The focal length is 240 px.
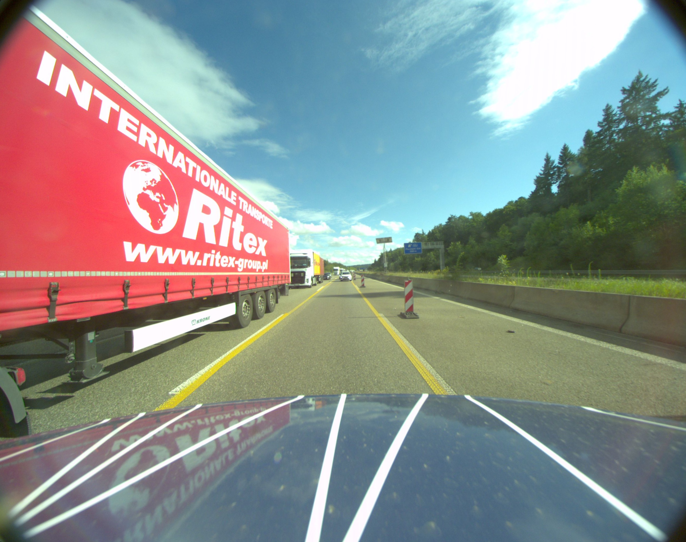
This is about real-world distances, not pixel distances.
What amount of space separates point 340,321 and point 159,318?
16.0 feet

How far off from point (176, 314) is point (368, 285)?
21.6 metres

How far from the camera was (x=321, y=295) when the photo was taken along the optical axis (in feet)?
55.7

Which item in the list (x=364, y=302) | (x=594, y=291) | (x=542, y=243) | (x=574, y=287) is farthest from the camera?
(x=542, y=243)

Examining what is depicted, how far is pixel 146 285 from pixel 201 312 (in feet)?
8.31

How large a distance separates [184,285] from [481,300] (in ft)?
36.5

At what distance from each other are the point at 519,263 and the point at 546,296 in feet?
131

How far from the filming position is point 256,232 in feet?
25.6

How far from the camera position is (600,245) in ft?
83.3

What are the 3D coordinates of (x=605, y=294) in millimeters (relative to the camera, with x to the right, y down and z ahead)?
(6509, 513, 6013)

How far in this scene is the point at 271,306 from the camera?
9.46m

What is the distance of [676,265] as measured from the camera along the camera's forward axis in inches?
805

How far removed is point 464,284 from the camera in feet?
41.1

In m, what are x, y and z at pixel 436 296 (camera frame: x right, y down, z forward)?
(5.44, 1.32, 14.29)

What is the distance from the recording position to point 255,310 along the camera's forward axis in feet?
25.3

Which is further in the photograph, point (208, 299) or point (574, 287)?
point (574, 287)

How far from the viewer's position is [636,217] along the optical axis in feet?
74.4

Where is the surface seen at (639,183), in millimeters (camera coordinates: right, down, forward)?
(27836, -8516, 22731)

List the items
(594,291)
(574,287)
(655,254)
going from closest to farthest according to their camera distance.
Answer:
(594,291) → (574,287) → (655,254)

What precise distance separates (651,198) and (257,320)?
3465 centimetres

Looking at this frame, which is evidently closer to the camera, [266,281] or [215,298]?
[215,298]

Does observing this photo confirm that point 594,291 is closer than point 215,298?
No

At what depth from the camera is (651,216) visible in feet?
70.2
